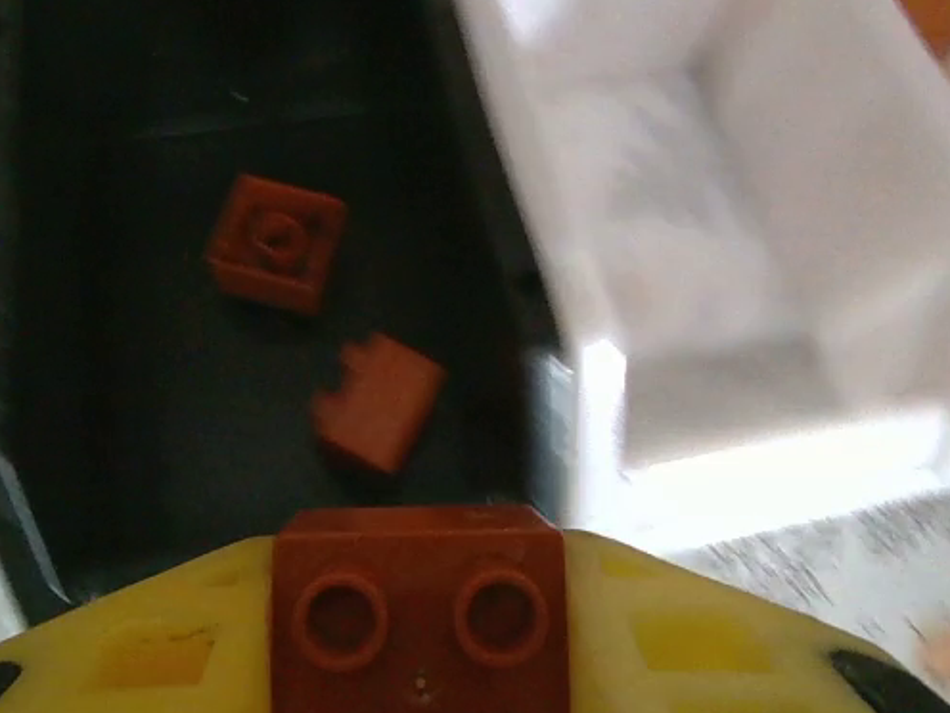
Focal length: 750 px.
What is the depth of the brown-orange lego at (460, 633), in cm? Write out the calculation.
Actual size: about 2.9 cm
Edges: (271, 633), (567, 633)
Size in pixels = 567 - 271 = 296 px
Depth = focal length * actual size / size in pixels = 750 * 2.9 / 296 = 7.3 cm
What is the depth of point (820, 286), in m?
0.235
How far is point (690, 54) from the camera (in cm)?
27.8
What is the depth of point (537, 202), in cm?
16.7
